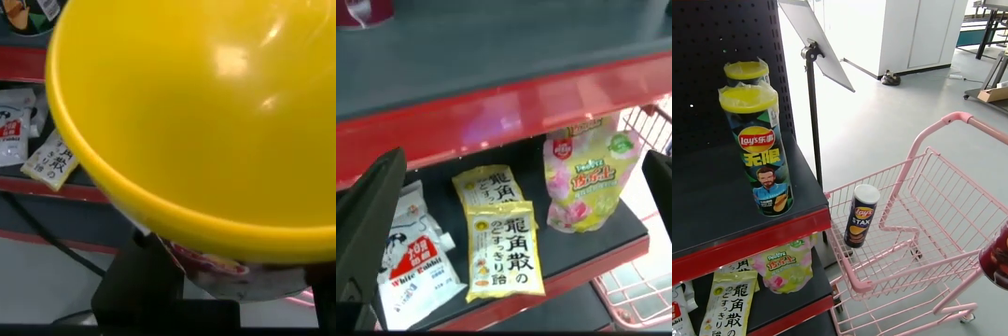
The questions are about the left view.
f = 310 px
Operator: Is the spot at pixel [69, 220] farther from the camera than the spot at pixel [36, 45], or is it the other way around?
Robot: the spot at pixel [69, 220]
Operator: How far back is the spot at pixel [14, 278] relative to the spot at pixel [24, 104], as seen by the camera, in millimeters?
Robot: 355 mm
Operator: Between the spot at pixel [69, 220] and the spot at pixel [24, 104], how far is it, in millimeters?
Robot: 490 mm
Operator: whats closer to the camera the spot at pixel [18, 149] or the spot at pixel [95, 269]
Robot: the spot at pixel [18, 149]
Operator: Determine the distance from the spot at pixel [95, 269] to the spot at pixel [36, 45]. Report lengths in millimeters.
Robot: 960 mm
